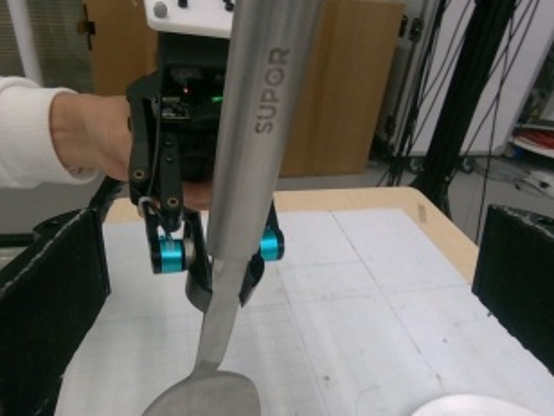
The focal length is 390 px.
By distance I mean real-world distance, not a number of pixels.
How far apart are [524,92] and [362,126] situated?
1075 mm

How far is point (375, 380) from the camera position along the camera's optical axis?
40.4 centimetres

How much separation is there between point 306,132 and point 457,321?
5.192 feet

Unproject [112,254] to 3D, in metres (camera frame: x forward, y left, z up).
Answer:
(0.520, 0.226, -0.064)

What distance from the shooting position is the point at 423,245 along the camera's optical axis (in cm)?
61.4

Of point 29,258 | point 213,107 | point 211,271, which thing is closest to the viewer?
point 29,258

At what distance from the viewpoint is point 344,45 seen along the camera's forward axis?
180.7 centimetres

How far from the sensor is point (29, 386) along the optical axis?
2.28 inches

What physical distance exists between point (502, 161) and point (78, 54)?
8.953ft

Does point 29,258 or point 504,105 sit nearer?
point 29,258

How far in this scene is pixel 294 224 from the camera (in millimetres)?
626

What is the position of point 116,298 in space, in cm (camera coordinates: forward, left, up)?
(45.6, 19.3, -10.8)

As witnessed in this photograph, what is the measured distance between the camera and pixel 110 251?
1.719ft

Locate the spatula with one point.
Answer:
(258,125)

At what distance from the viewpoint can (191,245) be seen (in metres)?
0.166

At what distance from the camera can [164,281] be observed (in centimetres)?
48.8

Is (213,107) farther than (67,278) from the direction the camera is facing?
Yes

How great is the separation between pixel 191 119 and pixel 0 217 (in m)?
1.775
